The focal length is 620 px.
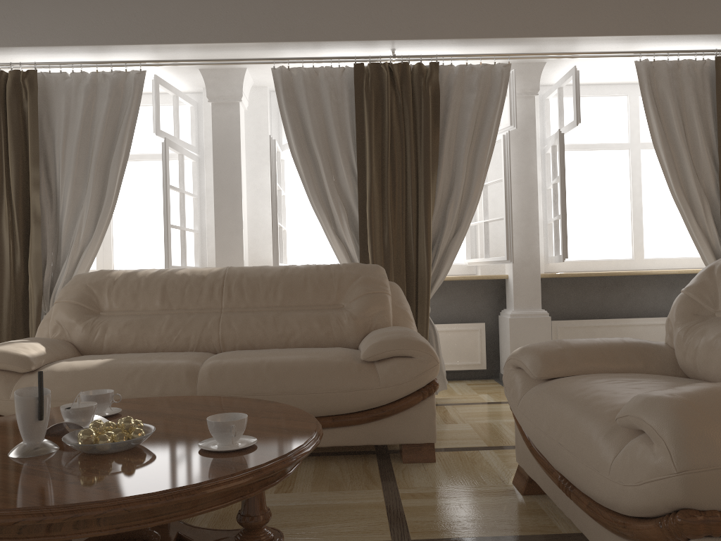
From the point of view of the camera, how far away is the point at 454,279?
15.0ft

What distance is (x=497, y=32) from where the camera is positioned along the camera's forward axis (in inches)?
155

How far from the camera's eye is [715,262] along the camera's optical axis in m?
2.20

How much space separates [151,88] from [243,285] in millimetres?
2275

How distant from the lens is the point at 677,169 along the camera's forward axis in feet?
13.8

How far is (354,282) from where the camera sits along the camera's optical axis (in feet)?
11.0

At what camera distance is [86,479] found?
1.37m

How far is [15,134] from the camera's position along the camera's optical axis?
13.0 ft

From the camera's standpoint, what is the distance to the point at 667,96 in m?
4.15

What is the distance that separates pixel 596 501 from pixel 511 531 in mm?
470

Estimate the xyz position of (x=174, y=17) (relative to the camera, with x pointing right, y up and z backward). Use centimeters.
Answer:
(-116, 158, -390)

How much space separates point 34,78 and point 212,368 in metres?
2.53

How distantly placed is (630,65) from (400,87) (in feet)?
5.89

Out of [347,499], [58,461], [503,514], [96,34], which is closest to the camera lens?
[58,461]

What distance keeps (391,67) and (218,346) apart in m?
2.09

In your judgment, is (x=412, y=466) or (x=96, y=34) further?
(x=96, y=34)

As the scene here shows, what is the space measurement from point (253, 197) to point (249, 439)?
3.34 meters

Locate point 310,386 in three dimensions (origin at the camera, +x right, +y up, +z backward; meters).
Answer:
(-0.21, -0.50, -2.68)

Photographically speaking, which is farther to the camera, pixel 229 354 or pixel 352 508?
pixel 229 354

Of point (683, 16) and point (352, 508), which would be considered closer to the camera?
point (352, 508)

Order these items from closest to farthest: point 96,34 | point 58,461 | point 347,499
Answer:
point 58,461
point 347,499
point 96,34

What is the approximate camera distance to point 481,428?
3.29 meters

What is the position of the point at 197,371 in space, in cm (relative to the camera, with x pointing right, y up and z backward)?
(-71, -44, -272)
